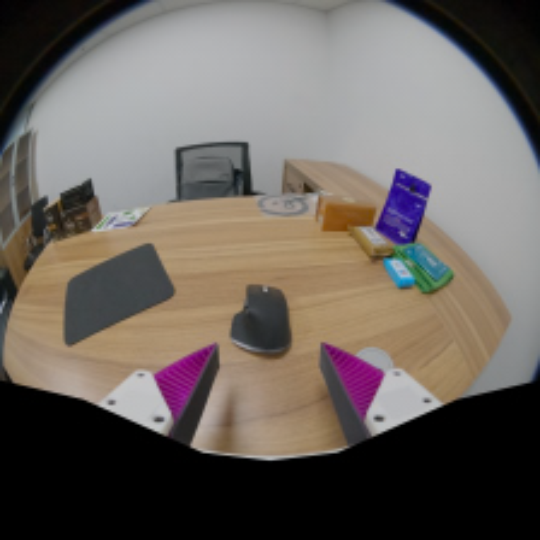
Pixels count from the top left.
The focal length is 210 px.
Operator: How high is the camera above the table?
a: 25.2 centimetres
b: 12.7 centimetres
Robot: a: 25.2 centimetres
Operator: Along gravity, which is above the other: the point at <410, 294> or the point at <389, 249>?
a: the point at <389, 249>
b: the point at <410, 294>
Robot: a: the point at <389, 249>
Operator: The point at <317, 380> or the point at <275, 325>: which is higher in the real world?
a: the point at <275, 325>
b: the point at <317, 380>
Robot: a: the point at <275, 325>
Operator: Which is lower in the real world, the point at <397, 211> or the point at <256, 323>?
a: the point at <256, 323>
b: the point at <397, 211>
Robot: a: the point at <256, 323>
